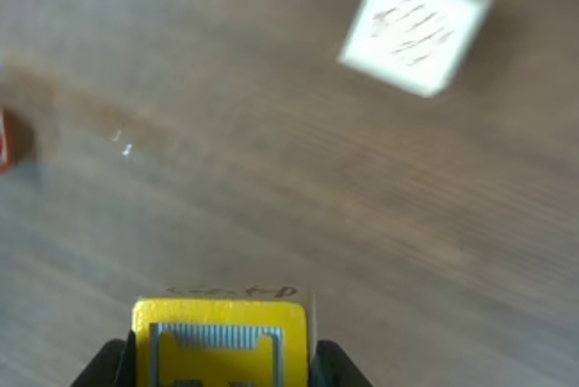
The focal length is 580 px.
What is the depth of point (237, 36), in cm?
21.9
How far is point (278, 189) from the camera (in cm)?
23.2
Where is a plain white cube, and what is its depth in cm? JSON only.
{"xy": [423, 13], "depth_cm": 16.9}
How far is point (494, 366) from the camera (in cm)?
22.4
